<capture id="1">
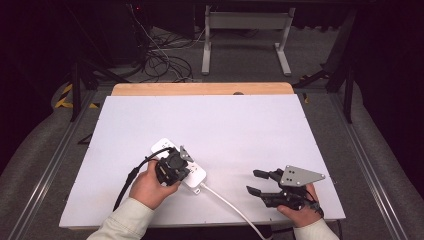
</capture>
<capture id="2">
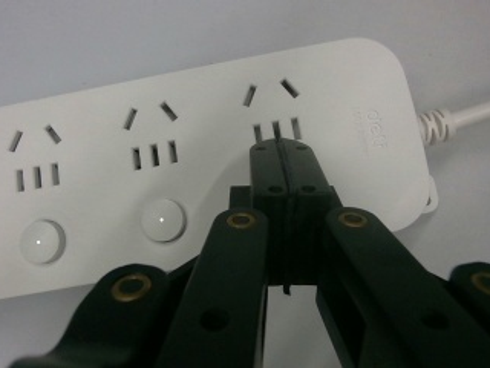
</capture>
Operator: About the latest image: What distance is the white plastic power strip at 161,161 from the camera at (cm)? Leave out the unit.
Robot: 11.4
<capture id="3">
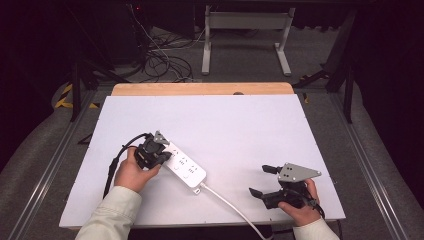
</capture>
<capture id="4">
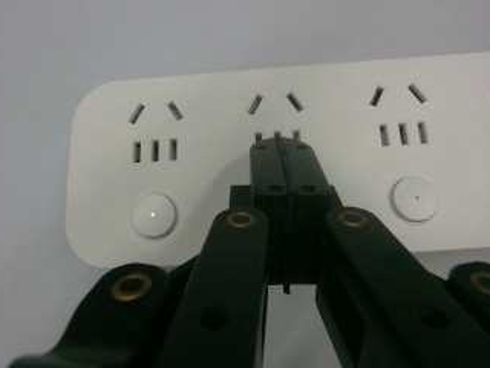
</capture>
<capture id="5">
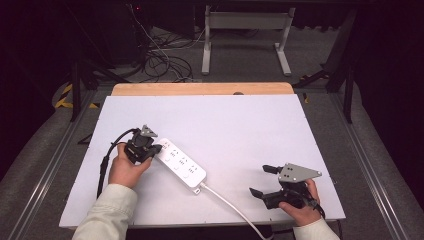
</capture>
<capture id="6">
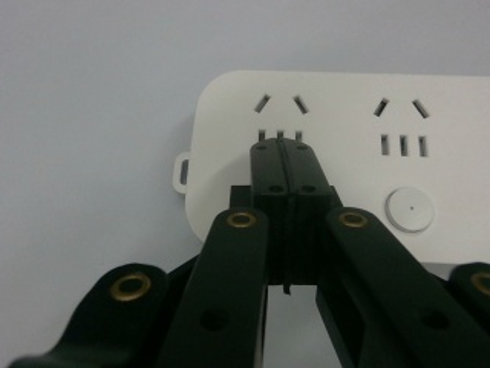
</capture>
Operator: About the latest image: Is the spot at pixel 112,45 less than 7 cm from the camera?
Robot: nope
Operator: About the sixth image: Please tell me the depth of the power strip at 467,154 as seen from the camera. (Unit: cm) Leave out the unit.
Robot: 10.9
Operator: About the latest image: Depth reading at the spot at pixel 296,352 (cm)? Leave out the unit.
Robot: 12.2
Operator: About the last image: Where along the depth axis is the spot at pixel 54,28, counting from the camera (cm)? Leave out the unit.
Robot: 17.6
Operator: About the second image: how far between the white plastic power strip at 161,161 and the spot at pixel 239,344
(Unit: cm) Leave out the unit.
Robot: 7.8
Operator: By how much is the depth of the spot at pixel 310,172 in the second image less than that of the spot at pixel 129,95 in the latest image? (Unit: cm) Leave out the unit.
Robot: 7.4
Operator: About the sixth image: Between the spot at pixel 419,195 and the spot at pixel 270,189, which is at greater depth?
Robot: spot at pixel 419,195
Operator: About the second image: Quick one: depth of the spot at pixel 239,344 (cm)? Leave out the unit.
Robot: 4.7
